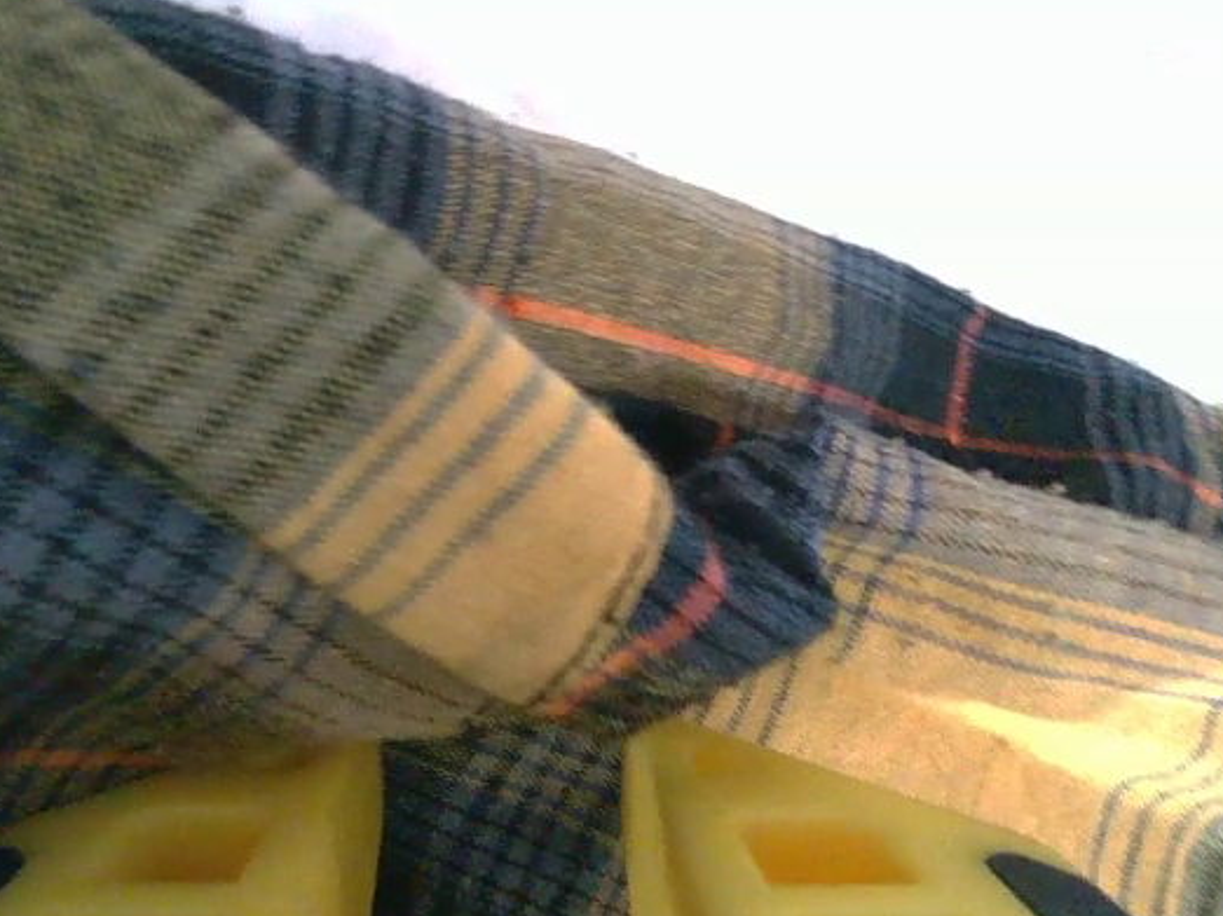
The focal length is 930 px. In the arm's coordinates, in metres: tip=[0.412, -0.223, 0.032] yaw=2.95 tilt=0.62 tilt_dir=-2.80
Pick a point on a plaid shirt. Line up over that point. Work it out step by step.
Plaid shirt: pixel (228, 394)
Where the gripper would land: (500, 758)
Offset right in the picture ~ -0.030 m
Offset up in the picture ~ 0.041 m
Picture right, in the arm's axes = (cos(yaw), sin(yaw)) = (cos(2.95), sin(2.95)) = (-0.982, 0.190)
Picture up, in the arm's axes = (-sin(yaw), cos(yaw)) = (-0.190, -0.982)
Move = offset right * picture right + offset up * picture up = -0.030 * (-0.982, 0.190) + 0.041 * (-0.190, -0.982) = (0.022, -0.046) m
Target = tip + move = (0.412, -0.223) + (0.022, -0.046) = (0.434, -0.269) m
Length of the move = sqrt(0.022**2 + (-0.046)**2) = 0.051 m
Lined up before the move (within 0.02 m)? 0.051 >= 0.02, so no
